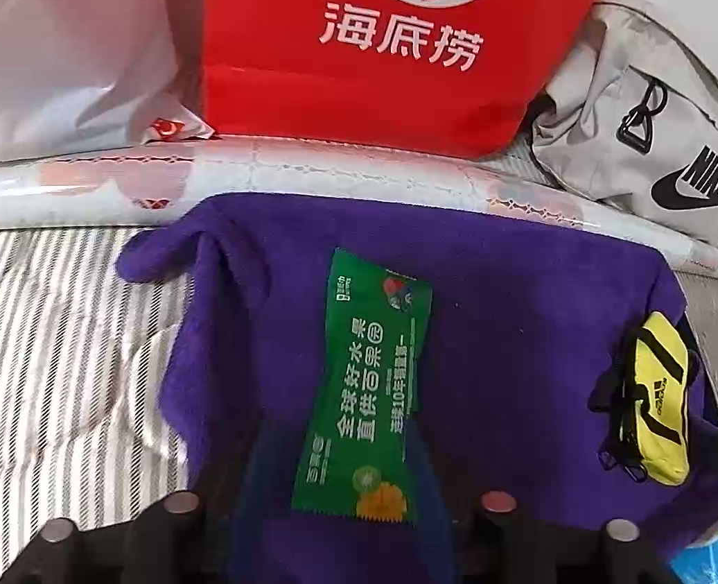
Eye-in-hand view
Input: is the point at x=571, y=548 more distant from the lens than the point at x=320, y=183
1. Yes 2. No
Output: 2.
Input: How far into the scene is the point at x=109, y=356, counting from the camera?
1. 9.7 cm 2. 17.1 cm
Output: 2.
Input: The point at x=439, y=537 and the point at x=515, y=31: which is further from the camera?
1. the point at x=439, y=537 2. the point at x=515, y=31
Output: 2.
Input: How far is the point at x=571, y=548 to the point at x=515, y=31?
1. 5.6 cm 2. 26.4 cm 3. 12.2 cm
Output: 2.
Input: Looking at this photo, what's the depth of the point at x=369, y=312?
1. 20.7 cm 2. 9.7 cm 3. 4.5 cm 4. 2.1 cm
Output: 1.
